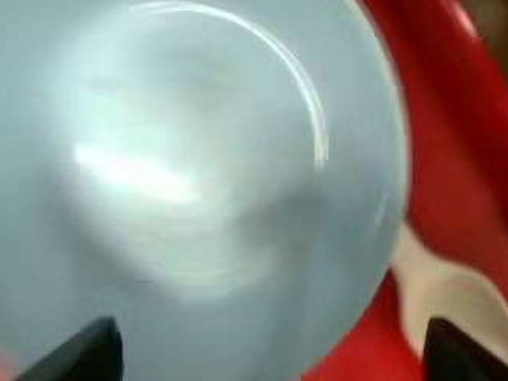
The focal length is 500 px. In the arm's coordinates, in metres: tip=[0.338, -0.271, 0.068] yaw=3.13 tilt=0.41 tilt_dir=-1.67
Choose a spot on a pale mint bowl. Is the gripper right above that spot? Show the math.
Pale mint bowl: pixel (155, 151)
Going straight down, the gripper lands at: (265, 265)
Offset right in the image ~ -0.035 m
Offset up in the image ~ 0.037 m
Image right, in the arm's axes = (cos(yaw), sin(yaw)) = (cos(3.13), sin(3.13)) = (-1.000, 0.012)
Image up, in the arm's axes = (-sin(yaw), cos(yaw)) = (-0.012, -1.000)
Move = offset right * image right + offset up * image up = -0.035 * (-1.000, 0.012) + 0.037 * (-0.012, -1.000) = (0.035, -0.037) m
Goal = tip + move = (0.338, -0.271) + (0.035, -0.037) = (0.373, -0.308) m
Distance to move = sqrt(0.035**2 + (-0.037)**2) = 0.051 m
Lined up (within 0.02 m)? 0.051 >= 0.02, so no
